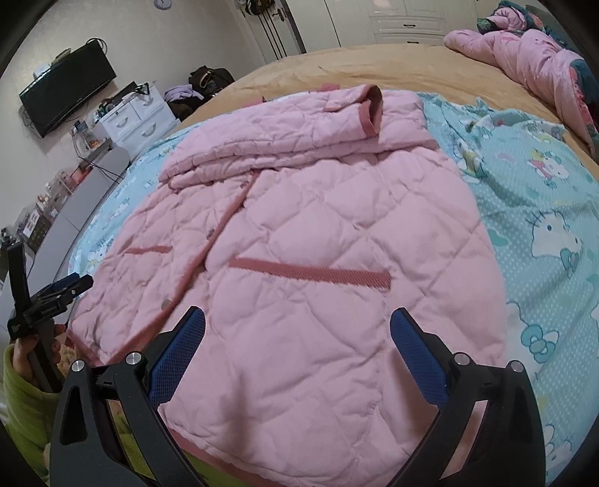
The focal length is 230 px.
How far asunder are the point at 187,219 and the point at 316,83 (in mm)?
607

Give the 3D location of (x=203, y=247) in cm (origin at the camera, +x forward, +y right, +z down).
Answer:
(24.4, -10.6, 0.1)

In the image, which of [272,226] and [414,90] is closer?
[272,226]

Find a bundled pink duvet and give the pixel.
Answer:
(531, 56)

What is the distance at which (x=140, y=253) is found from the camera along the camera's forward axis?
27.4 centimetres

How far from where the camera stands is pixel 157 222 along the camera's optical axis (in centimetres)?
32.2

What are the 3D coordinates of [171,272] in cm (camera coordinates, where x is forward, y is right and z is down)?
(22.3, -13.7, 2.8)

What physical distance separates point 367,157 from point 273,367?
25.3 cm

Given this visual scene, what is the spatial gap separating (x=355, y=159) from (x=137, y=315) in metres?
0.311

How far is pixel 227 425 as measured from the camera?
0.111 m

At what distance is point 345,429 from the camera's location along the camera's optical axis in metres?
0.100

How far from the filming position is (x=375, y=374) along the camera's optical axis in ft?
0.391

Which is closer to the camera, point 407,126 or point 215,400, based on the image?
point 215,400

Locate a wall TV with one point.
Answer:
(67,97)

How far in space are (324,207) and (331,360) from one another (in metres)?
0.144

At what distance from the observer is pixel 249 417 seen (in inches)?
4.49

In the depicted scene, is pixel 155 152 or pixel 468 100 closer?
pixel 468 100

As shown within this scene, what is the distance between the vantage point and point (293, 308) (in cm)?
16.5

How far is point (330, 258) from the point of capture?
0.184 metres
